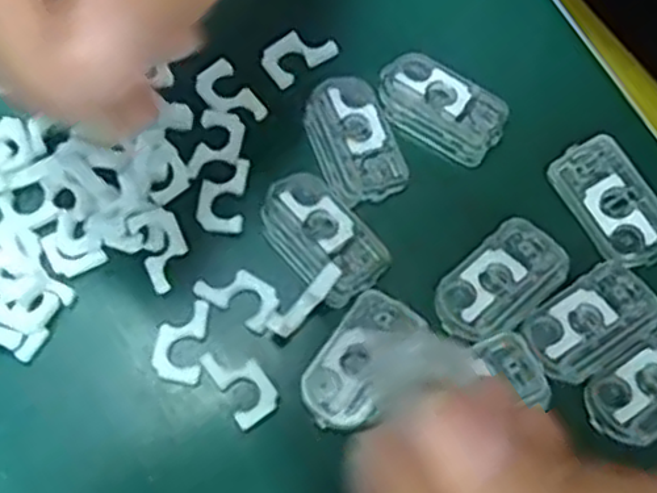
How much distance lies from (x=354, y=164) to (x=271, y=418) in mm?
72

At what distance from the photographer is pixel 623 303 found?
0.226 meters

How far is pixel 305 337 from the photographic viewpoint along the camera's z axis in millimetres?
221

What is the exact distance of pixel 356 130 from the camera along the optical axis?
23.5cm

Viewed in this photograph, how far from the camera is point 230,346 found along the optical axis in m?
0.218

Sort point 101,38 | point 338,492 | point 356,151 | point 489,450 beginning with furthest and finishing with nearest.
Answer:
point 356,151 > point 338,492 > point 101,38 > point 489,450

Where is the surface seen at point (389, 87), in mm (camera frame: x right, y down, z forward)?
(17, -45, 243)

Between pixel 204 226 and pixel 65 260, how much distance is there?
0.038 metres

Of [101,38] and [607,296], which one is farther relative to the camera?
[607,296]

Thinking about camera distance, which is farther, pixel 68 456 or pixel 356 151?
pixel 356 151

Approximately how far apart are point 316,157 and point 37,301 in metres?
0.084

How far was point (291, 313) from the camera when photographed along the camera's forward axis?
221 millimetres

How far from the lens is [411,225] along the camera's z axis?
0.235 metres

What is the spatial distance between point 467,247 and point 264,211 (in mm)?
56

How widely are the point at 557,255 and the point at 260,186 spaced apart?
0.269ft

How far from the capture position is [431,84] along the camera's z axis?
24.2cm

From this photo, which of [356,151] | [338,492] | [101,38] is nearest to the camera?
[101,38]

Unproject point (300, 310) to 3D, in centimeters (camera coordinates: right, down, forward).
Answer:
(-0.7, 1.7, 22.2)

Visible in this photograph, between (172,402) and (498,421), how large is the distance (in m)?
0.111

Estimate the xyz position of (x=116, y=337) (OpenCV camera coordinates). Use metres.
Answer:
(-0.055, 0.024, 0.219)

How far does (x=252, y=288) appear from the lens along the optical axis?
223 millimetres

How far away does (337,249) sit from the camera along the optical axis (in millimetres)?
225

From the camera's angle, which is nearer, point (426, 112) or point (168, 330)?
point (168, 330)
